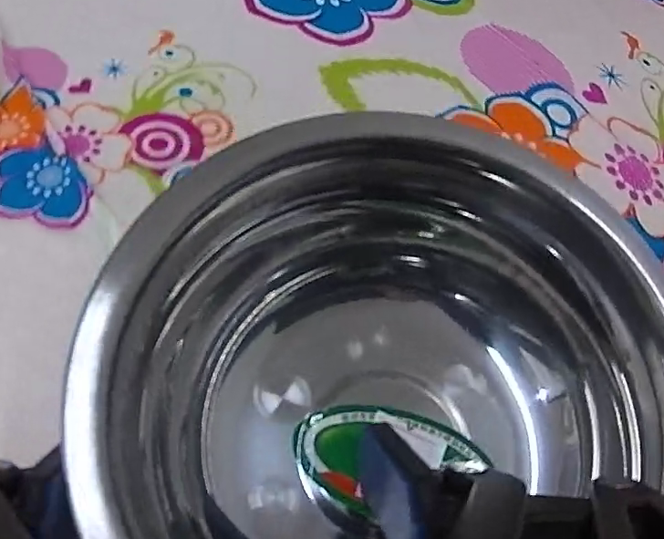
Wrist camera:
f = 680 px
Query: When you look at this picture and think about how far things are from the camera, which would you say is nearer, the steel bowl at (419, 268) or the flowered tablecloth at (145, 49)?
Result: The steel bowl
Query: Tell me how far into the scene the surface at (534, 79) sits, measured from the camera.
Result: About 31.3 cm
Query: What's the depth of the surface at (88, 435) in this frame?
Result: About 10.7 cm
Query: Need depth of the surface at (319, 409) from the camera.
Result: About 15.5 cm
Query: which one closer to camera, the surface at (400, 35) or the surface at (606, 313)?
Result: The surface at (606, 313)
